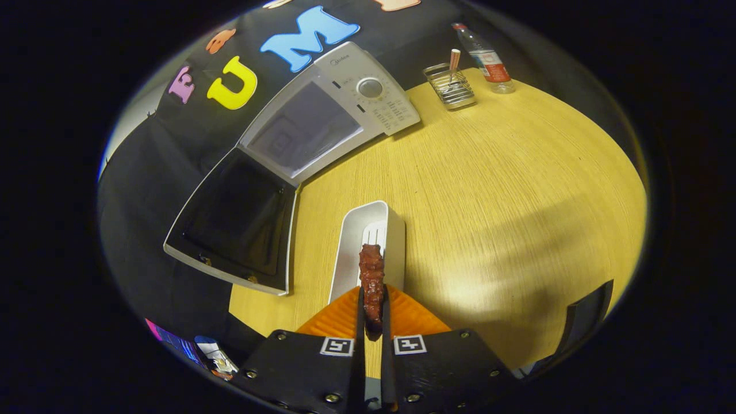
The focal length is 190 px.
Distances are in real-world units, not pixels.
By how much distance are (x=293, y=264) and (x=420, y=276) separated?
253mm

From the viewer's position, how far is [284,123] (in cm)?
33.7

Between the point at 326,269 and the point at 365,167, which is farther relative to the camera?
the point at 365,167

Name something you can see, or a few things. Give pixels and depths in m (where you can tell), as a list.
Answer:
- long white tray (352, 253): 0.229 m
- clear plastic bottle (486, 59)
- yellow wooden table (494, 195): 0.184 m
- white microwave (339, 109): 0.322 m
- wire rack (450, 87)
- microwave door (236, 221): 0.284 m

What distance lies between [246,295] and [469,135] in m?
0.68

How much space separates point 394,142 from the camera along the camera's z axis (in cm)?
34.5

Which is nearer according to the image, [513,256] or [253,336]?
[513,256]

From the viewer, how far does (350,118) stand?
0.34 meters

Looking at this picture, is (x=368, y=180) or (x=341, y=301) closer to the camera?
(x=341, y=301)

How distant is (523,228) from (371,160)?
0.30 metres

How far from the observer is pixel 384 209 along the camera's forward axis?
0.709 feet

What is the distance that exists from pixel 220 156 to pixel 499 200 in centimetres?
123.6

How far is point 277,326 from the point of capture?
0.914 ft

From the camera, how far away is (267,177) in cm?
42.0

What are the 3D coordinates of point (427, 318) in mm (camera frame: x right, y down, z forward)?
(32, 70, 91)

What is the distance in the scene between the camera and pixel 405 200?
25.7 centimetres

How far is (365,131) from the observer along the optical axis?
0.35 m

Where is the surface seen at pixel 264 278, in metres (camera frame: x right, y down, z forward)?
(-0.187, 0.127, 0.270)
